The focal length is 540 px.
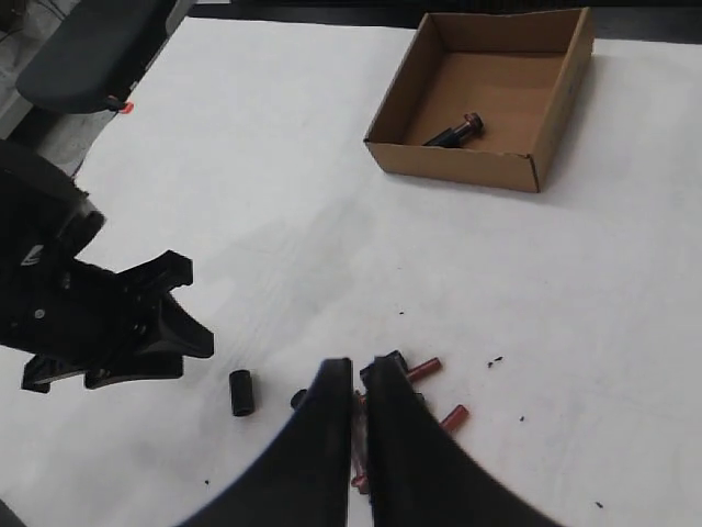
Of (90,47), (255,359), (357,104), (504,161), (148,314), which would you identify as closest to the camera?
(148,314)

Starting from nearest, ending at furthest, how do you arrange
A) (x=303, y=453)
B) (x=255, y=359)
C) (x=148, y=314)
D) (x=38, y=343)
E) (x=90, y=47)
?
(x=303, y=453) < (x=38, y=343) < (x=148, y=314) < (x=255, y=359) < (x=90, y=47)

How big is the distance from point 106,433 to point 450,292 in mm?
340

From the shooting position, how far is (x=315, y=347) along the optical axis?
1.481ft

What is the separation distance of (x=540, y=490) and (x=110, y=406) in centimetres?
38.7

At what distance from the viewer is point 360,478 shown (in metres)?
0.38

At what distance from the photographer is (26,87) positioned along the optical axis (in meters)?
1.55

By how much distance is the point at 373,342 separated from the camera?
1.418 feet

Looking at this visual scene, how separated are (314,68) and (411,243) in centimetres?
28.0

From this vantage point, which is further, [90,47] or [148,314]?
[90,47]

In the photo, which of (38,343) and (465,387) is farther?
(465,387)

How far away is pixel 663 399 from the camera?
33.6 cm

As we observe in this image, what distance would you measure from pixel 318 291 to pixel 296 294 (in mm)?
22

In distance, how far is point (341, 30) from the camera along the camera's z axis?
0.64 m

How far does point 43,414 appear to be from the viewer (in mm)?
538

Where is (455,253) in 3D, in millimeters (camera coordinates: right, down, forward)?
(81, 12, 441)

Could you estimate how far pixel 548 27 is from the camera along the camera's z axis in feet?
1.53

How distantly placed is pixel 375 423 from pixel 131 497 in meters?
0.45

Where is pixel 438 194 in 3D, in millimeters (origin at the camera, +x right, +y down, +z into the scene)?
(71, -39, 476)

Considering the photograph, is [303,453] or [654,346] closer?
[303,453]

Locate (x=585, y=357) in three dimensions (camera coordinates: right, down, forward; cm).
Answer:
(15.4, 8.0, 36.5)

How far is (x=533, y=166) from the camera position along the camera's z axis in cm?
40.6

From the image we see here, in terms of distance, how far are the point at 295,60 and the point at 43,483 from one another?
0.51 m
